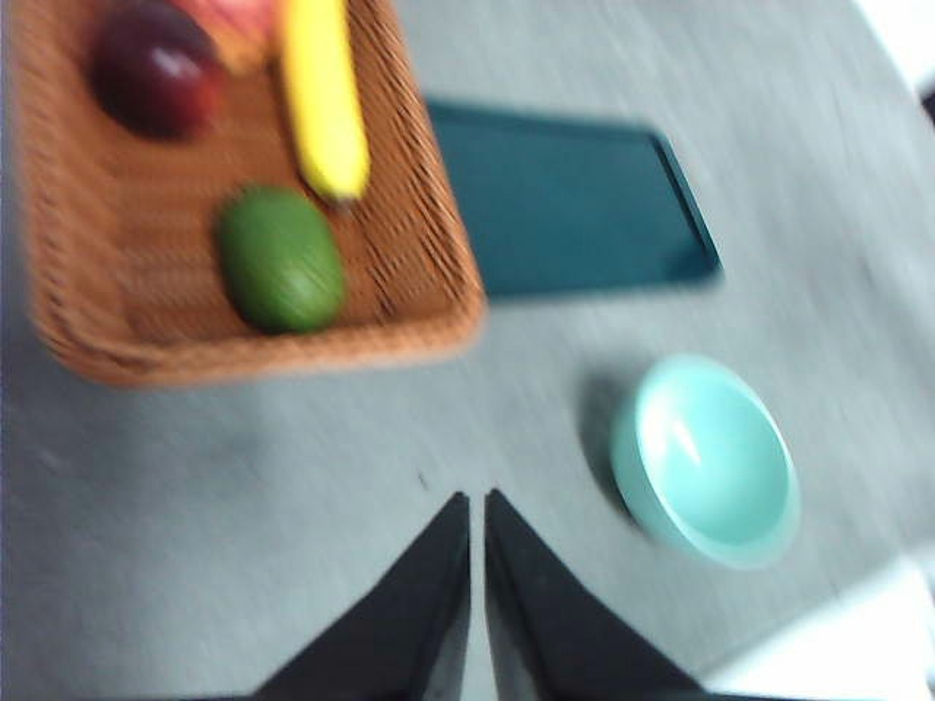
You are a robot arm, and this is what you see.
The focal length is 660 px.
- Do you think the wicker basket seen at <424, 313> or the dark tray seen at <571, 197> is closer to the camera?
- The wicker basket
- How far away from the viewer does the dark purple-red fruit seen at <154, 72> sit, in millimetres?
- Roughly 318 millimetres
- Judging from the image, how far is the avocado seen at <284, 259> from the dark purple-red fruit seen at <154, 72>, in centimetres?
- Roughly 11.3 centimetres
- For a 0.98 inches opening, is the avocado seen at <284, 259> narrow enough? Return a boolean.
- False
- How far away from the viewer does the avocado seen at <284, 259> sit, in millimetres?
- Roughly 304 millimetres
